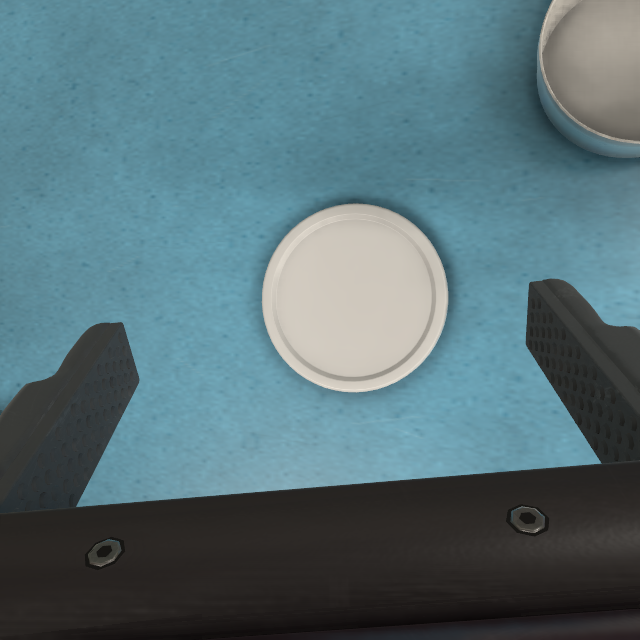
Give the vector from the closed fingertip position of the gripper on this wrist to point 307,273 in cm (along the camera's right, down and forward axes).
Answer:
(-0.8, -2.5, 10.8)

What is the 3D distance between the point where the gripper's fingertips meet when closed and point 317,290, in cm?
10.8

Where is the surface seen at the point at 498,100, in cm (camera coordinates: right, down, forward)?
(8.0, -9.8, 26.0)

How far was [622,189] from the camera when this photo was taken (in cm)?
24.7

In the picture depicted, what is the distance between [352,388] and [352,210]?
0.266ft

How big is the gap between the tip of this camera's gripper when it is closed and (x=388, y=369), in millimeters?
104

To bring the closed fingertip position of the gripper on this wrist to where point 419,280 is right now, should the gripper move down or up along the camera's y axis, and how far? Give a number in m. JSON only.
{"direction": "up", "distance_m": 0.021}

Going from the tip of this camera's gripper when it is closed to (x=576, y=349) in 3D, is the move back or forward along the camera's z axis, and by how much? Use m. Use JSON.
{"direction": "back", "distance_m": 0.038}

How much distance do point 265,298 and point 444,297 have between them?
83mm

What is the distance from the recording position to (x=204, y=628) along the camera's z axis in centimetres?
6.1

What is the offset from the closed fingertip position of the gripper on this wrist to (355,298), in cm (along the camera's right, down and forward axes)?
(1.5, -1.3, 10.3)

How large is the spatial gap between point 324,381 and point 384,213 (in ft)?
0.265

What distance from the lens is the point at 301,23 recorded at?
0.929ft

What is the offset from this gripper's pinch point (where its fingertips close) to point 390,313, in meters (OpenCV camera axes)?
(0.030, -0.007, 0.099)

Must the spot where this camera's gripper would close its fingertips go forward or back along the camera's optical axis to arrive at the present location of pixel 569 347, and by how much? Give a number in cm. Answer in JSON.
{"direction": "back", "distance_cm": 3.3}

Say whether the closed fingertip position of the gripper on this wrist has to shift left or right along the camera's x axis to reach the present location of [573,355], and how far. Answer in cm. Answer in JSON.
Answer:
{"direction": "right", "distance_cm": 5.4}

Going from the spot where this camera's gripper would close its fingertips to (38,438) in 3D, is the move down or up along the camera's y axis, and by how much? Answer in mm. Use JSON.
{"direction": "down", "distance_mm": 20}

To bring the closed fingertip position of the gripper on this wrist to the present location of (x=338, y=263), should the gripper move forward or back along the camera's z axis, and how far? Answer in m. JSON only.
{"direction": "forward", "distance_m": 0.105}

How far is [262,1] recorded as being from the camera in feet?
0.946

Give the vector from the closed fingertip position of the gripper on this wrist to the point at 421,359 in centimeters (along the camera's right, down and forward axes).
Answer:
(4.3, 1.4, 9.3)
